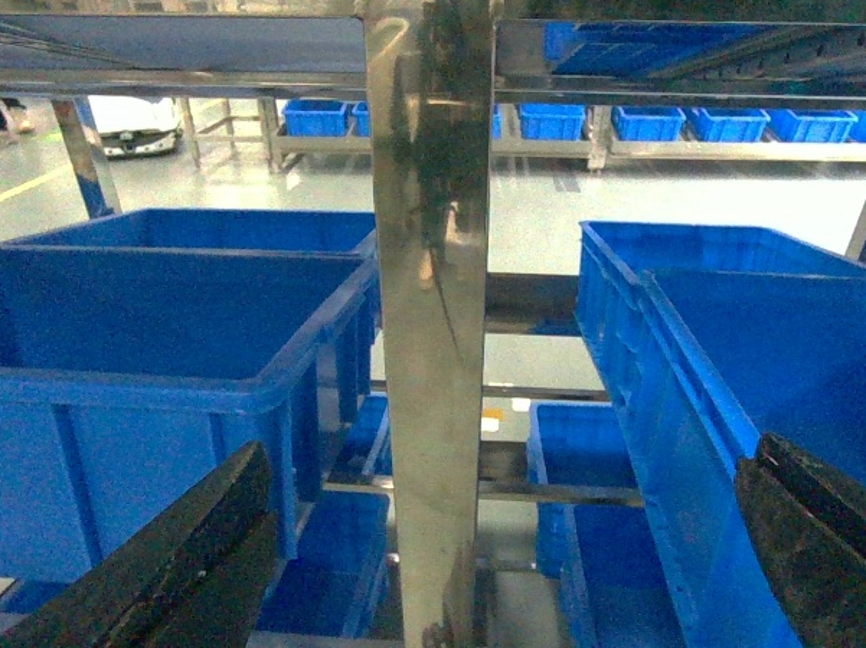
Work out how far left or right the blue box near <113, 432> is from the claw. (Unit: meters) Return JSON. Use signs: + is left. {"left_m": 0.222}
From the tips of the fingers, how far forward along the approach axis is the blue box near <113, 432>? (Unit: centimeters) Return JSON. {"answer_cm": 20.0}
